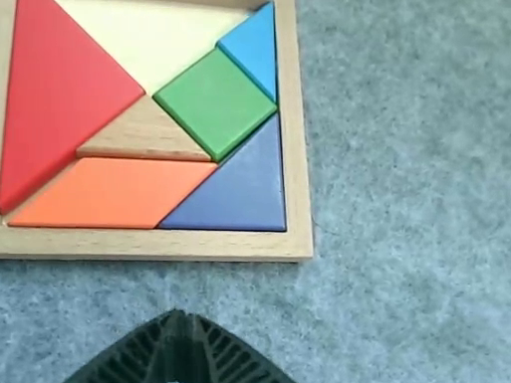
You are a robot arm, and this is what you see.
1. So how far away from us is the dark blue triangle near 244,189 in this picture (metres)? Return JSON.
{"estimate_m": 0.172}
2. Tell me the width of the green square in the real world. Give it in metres. Return JSON.
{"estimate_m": 0.036}
3. From this vantage point, how far off is the tray (metres)? Return JSON.
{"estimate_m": 0.180}
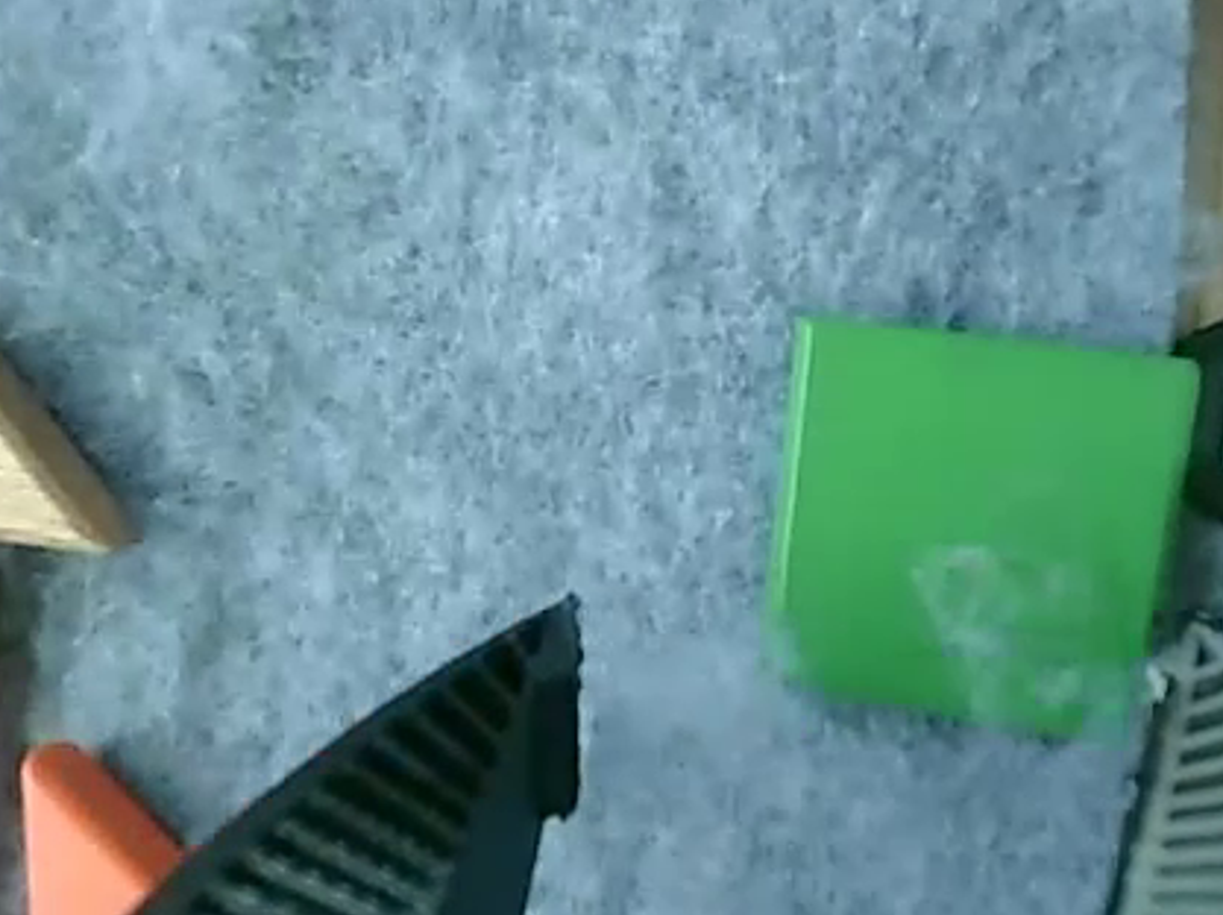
4. So how far away from us is the green square in this picture (metres)? Return JSON.
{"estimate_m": 0.117}
